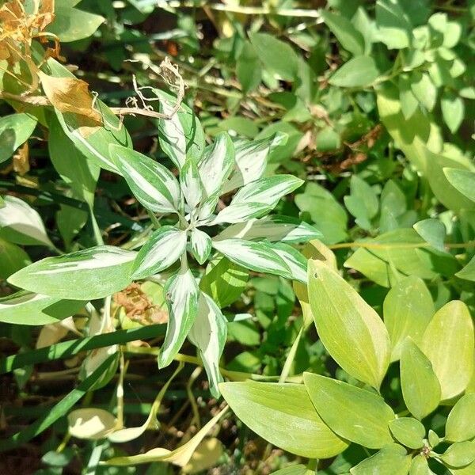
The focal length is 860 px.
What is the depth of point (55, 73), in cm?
45.5
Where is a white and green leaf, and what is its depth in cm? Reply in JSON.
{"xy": [159, 252], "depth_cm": 41.8}
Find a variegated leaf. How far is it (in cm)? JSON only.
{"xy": [79, 274], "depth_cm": 41.7}
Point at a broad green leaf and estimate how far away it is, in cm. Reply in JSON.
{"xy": [348, 325], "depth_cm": 45.9}
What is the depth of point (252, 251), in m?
0.434
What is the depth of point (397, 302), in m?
0.500
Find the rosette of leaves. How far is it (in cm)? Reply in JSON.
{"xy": [187, 233], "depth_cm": 44.7}
